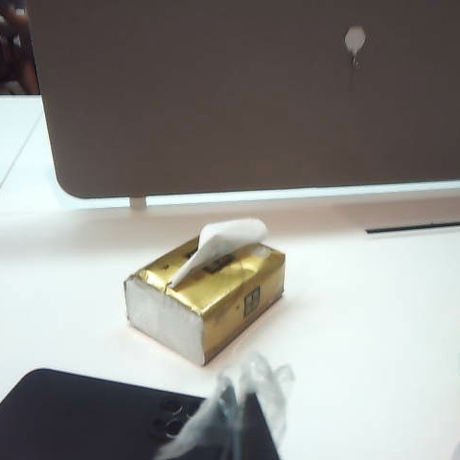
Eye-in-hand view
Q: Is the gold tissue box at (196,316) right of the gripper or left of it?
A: left
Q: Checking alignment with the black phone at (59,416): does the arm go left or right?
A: left
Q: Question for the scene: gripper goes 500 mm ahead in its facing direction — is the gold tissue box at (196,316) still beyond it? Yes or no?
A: No
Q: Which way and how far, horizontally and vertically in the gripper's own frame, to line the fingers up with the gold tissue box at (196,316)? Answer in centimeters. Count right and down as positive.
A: [-6.3, 16.1]
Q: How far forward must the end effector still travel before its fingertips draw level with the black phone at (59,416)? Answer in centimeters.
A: 15.0
